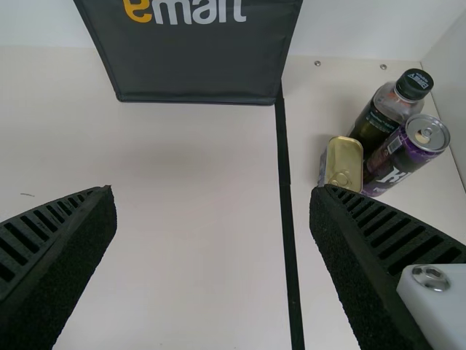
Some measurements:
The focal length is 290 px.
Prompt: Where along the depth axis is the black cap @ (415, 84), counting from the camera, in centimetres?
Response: Approximately 35.9 cm.

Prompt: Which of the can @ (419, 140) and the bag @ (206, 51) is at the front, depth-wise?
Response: The can, I think.

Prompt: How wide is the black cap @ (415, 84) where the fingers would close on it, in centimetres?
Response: About 3.8 cm, judging by the image.

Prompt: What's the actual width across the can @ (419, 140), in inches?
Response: It's about 2.1 in across.

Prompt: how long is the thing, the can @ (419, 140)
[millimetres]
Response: It measures roughly 135 mm.

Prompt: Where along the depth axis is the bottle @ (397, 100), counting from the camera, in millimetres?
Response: 382 mm or so.

